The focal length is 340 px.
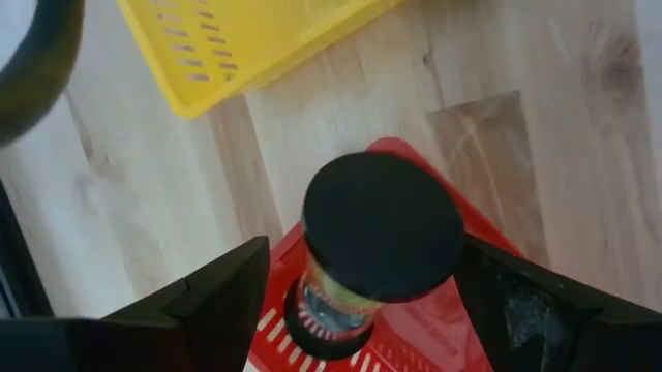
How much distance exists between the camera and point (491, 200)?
15.6 centimetres

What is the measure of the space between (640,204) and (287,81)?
0.169 m

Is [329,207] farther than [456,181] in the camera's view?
No

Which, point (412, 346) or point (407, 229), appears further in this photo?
point (412, 346)

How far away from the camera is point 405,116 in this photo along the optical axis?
0.526ft

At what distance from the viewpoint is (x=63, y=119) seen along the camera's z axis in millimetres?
227

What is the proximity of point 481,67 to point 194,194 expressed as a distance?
172 mm

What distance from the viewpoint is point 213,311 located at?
66 mm

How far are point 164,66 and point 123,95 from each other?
9.9 centimetres

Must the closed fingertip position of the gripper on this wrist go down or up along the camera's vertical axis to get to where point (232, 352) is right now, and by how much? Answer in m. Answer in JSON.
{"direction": "down", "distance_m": 0.019}

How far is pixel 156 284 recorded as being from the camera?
0.758ft

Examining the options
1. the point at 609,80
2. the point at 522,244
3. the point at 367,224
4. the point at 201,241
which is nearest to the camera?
the point at 367,224

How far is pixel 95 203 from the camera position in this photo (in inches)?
9.19

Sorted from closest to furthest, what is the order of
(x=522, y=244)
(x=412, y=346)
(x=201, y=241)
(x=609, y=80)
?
(x=609, y=80) → (x=522, y=244) → (x=412, y=346) → (x=201, y=241)

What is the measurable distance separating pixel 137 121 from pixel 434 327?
0.698 feet

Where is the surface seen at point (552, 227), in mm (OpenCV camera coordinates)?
(100, 17, 151)

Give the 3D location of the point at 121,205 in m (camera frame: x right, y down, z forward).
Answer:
(-0.144, 0.011, 0.227)

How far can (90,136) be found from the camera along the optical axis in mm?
223

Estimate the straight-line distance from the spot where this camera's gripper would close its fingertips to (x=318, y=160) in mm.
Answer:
79

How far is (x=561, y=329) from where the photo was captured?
0.062 meters

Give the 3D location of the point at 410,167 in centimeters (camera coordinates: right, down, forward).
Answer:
(2.1, -0.6, 9.1)

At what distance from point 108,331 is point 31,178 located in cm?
29.0

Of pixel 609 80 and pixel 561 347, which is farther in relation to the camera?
pixel 609 80

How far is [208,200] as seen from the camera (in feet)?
0.670

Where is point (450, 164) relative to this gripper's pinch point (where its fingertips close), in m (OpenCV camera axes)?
(0.045, -0.031, 0.049)

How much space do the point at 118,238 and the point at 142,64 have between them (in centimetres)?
12.0

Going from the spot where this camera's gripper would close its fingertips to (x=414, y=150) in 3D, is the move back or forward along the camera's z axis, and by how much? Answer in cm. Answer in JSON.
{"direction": "forward", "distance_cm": 5.1}
